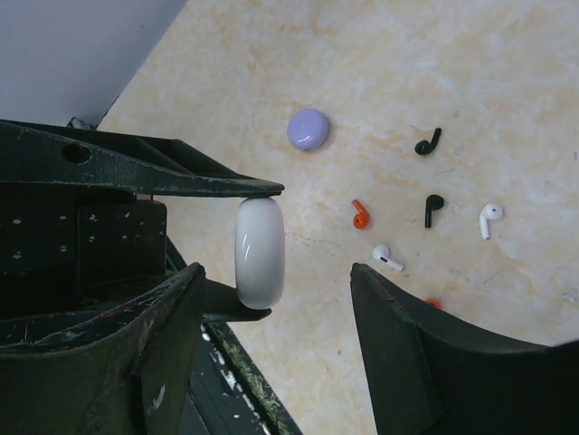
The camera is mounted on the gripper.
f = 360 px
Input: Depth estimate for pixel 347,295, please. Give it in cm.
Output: I'd say 36.3 cm.
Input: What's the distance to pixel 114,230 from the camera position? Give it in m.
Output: Maybe 0.176 m.
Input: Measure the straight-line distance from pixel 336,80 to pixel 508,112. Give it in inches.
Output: About 7.3 in, straight-line.
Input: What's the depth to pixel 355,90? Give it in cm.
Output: About 40.6 cm from the camera.
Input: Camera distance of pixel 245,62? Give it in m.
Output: Close to 0.493 m.
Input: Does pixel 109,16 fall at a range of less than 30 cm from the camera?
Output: No.
